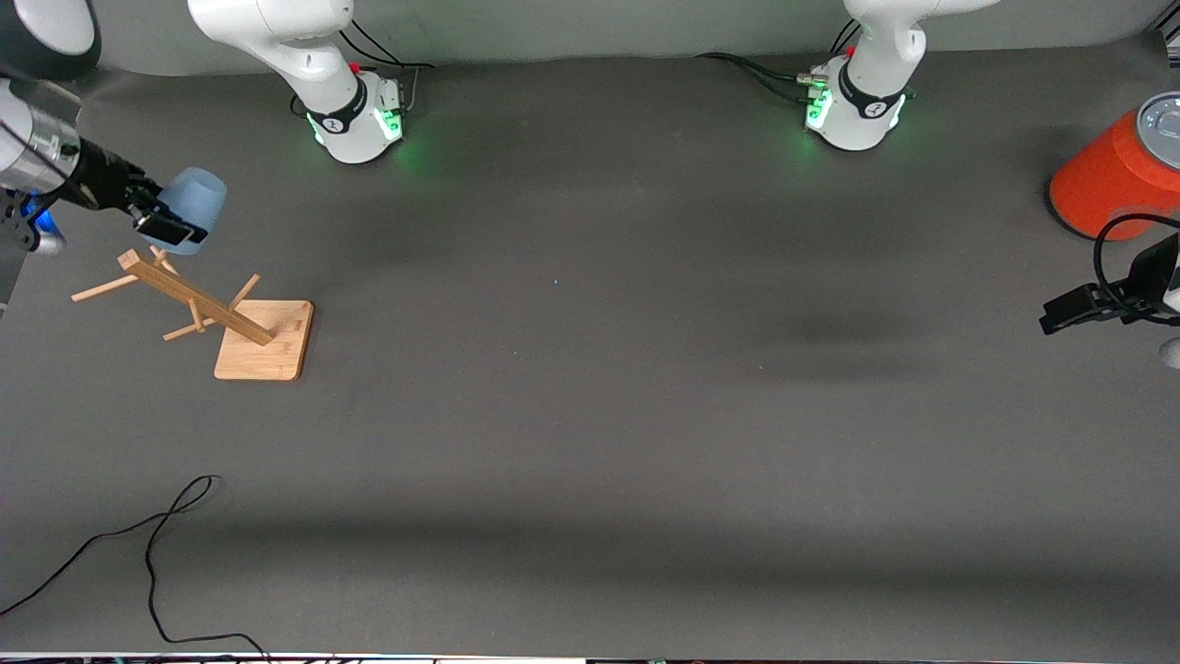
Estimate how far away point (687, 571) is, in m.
0.97
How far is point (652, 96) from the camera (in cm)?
128.6
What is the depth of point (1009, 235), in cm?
114.2
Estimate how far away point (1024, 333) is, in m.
1.07
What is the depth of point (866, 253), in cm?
114.6
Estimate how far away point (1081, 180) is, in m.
1.09
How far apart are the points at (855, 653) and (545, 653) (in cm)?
47.4
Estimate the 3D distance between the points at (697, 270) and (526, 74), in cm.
59.3
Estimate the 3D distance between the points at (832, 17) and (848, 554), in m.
1.05
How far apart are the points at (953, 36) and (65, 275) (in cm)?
190.4
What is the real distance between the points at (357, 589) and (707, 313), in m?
0.76
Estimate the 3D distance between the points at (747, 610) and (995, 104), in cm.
113.2
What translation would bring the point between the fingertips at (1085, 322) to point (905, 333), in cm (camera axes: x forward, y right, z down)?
39.2, -0.2, 1.4
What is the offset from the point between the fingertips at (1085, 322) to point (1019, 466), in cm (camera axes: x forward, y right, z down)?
30.1, 13.8, 23.3
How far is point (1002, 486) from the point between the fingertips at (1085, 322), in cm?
40.6
